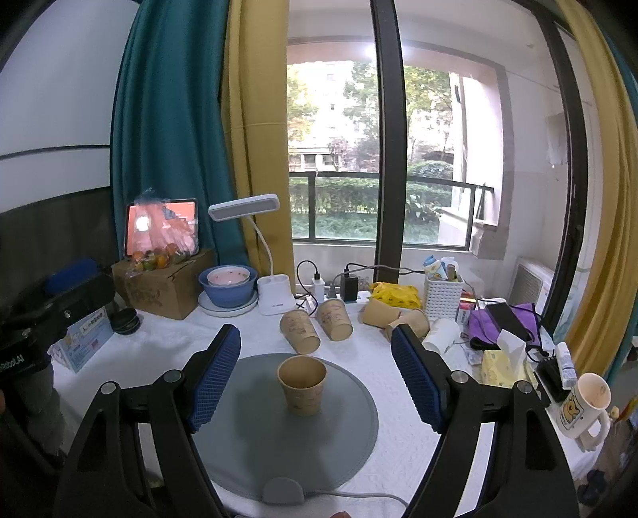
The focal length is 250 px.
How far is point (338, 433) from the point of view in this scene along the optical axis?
0.300 metres

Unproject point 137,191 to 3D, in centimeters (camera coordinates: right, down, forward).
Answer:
(-60.5, -24.0, 64.9)

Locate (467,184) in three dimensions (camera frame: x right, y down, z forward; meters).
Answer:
(1.320, -0.670, 1.771)

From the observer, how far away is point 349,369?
0.440m

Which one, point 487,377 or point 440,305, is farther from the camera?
point 440,305

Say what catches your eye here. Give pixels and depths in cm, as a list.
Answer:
- white cup (441, 335): 43.0 cm
- desk lamp (271, 295): 65.8 cm
- mat (247, 438): 28.1 cm

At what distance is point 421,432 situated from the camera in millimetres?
282

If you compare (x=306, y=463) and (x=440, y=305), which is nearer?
(x=306, y=463)

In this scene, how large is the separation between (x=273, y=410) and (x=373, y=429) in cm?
16.0

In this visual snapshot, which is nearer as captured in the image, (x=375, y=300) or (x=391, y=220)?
(x=375, y=300)

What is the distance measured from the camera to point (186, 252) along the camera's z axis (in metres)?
0.646

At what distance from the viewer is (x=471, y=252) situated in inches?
79.05

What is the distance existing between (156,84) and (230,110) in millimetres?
321

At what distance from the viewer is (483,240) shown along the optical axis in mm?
1890

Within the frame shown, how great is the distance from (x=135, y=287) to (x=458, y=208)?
2.326 meters

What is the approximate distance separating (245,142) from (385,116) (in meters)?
0.433

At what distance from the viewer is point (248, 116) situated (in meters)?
0.567

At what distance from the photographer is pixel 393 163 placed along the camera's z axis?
2.063 feet
